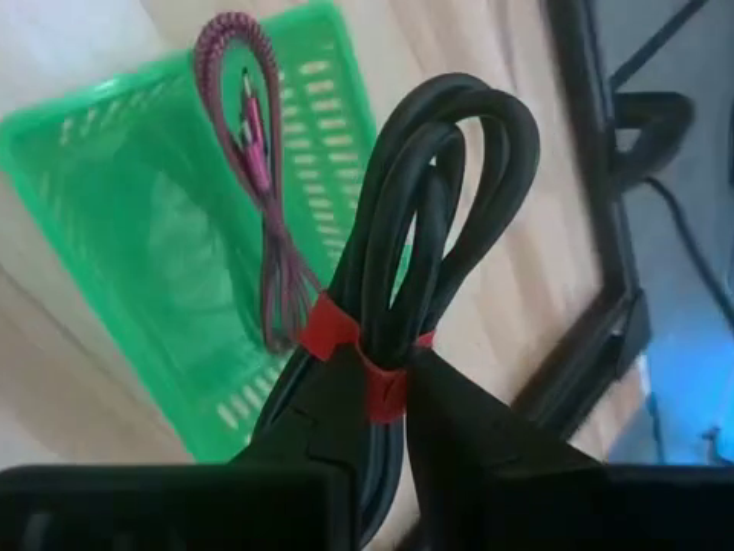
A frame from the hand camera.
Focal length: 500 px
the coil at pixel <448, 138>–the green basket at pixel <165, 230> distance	14.0 cm
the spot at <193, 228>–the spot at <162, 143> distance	3.6 cm
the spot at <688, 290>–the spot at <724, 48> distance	126.5 cm
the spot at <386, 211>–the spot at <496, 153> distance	2.5 cm
